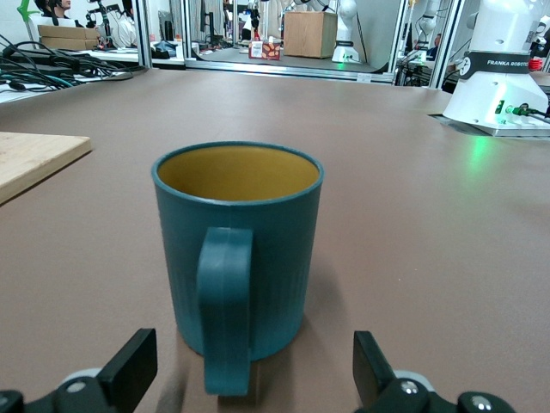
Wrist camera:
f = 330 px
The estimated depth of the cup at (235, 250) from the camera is 12.0 centimetres.
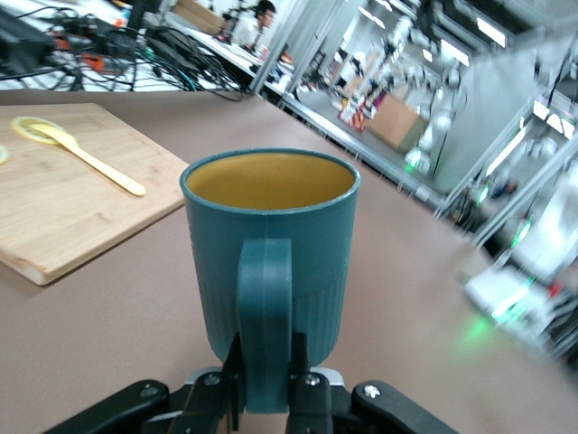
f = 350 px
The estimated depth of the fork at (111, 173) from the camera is 43.5 centimetres.
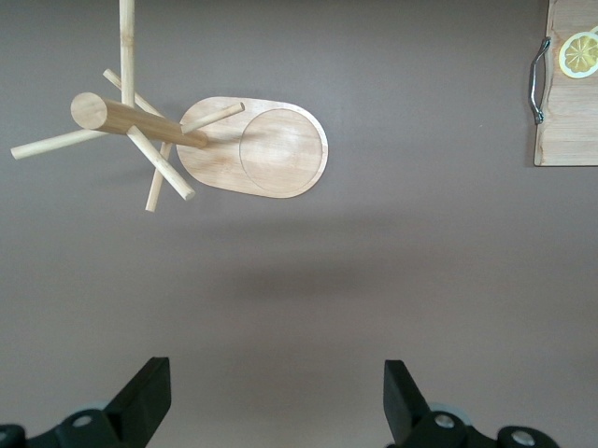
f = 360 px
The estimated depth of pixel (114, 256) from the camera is 55.7 centimetres.
